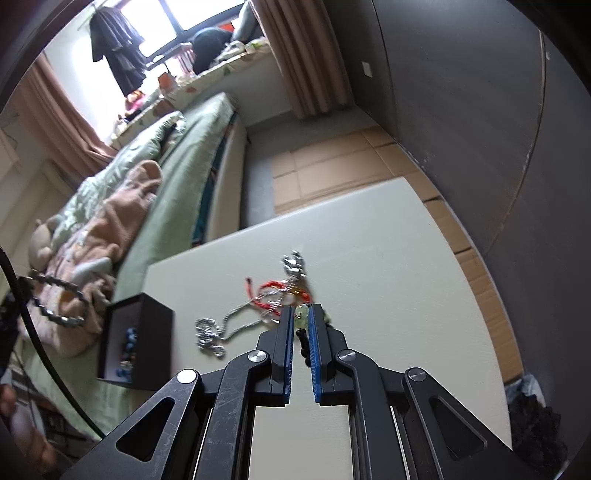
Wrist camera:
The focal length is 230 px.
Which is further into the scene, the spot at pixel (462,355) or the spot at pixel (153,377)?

It's the spot at pixel (153,377).

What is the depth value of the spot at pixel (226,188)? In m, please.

0.84 m from the camera.

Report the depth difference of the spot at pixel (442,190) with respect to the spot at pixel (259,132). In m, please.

Approximately -0.83 m.

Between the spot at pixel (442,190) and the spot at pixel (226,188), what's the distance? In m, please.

That's roughly 0.85 m.

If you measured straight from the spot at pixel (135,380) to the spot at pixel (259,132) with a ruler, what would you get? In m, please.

The distance is about 1.76 m.

